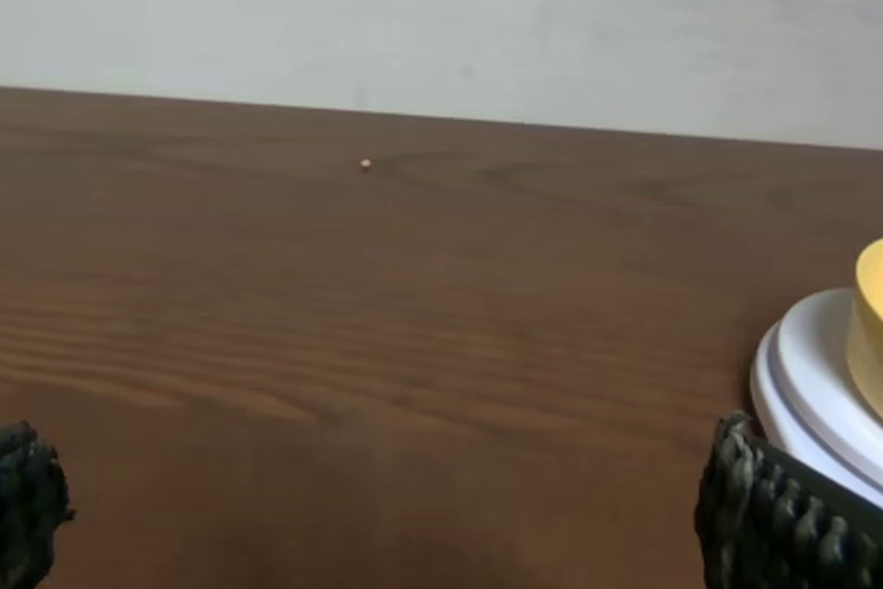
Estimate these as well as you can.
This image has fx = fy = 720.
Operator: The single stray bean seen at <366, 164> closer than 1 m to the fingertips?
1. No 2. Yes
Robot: 2.
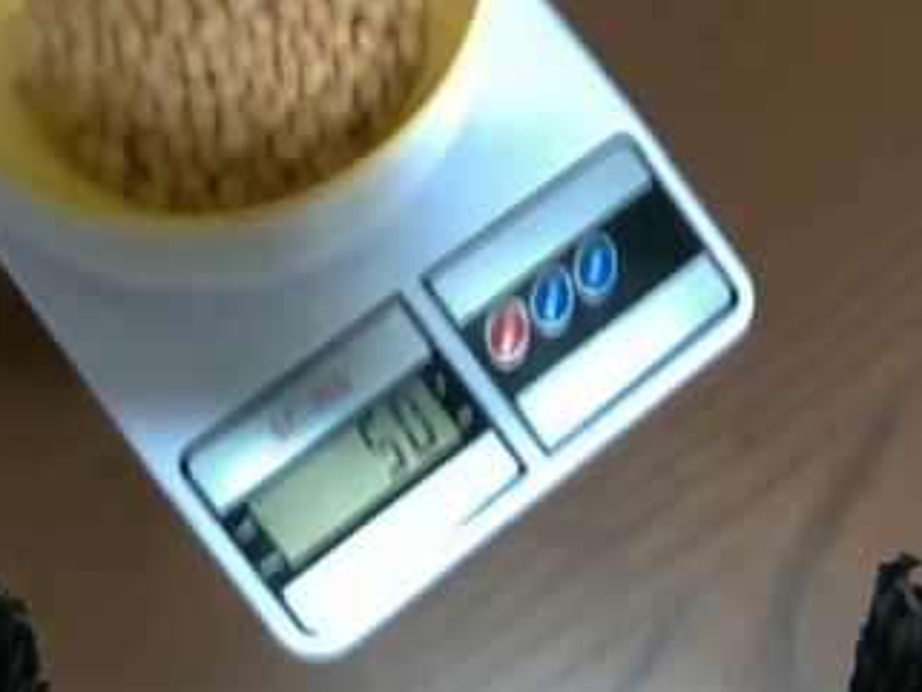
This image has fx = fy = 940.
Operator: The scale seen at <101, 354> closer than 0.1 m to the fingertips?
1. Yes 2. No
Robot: 2.
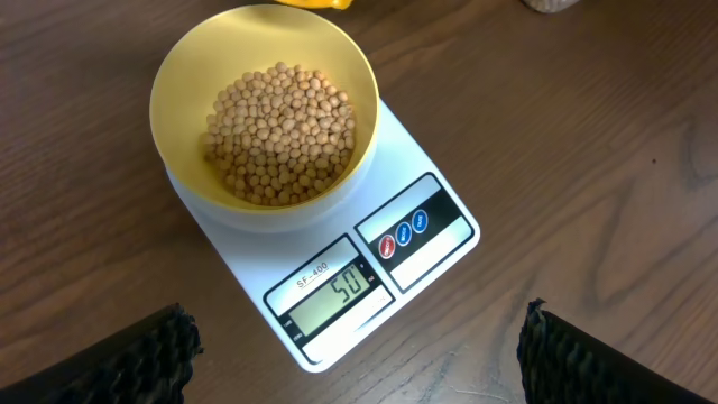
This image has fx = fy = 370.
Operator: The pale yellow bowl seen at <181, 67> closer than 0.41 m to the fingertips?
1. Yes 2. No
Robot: 1.
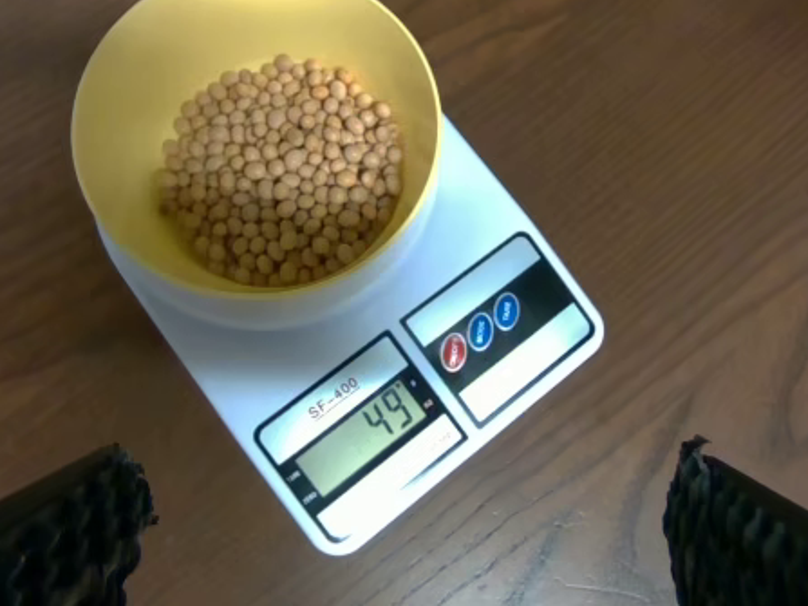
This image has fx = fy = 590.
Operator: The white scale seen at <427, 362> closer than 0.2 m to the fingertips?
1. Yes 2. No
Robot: 1.
